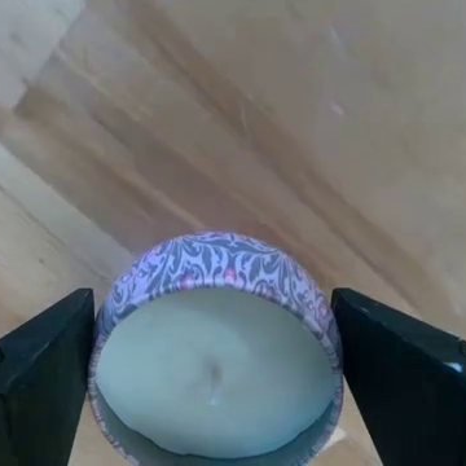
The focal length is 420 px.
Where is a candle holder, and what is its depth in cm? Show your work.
Position in the image: (206, 260)
Opposite edges: (93, 348), (341, 348)
Apparent size = 341 - 93 = 248 px
Physical size ≈ 5.4 cm
Distance = focal length * physical size / apparent size = 420 * 5.4 / 248 = 9.1 cm
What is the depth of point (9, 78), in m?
0.107
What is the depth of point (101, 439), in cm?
15.3
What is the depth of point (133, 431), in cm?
10.3
